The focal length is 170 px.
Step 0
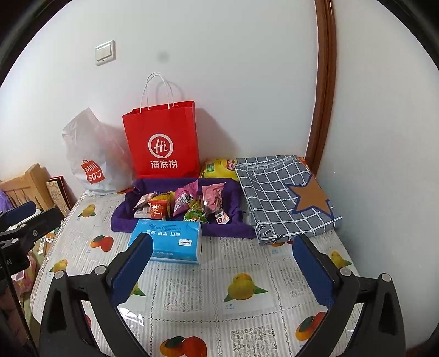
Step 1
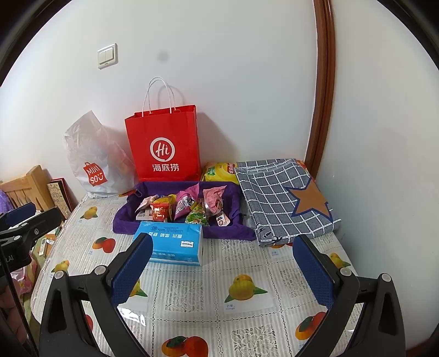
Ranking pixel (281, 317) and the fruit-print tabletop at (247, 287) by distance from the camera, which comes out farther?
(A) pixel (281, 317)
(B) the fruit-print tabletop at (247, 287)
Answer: (B)
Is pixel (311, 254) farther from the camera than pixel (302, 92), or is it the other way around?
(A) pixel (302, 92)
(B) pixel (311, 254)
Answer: (A)
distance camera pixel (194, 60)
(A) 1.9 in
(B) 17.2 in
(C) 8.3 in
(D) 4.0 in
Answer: (B)
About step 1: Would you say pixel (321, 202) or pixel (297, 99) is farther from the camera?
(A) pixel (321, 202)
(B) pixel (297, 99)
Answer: (B)
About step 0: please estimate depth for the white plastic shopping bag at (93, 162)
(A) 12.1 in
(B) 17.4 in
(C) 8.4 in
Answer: (B)
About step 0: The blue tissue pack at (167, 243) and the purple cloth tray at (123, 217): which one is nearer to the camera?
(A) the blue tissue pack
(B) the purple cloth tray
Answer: (A)
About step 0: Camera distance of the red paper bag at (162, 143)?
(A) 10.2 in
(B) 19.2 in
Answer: (B)
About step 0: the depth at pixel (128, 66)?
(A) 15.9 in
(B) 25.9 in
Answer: (A)
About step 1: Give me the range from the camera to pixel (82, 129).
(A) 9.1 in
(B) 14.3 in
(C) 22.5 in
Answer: (B)
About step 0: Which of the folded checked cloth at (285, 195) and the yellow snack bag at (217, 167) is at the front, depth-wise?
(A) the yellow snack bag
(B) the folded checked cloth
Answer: (B)
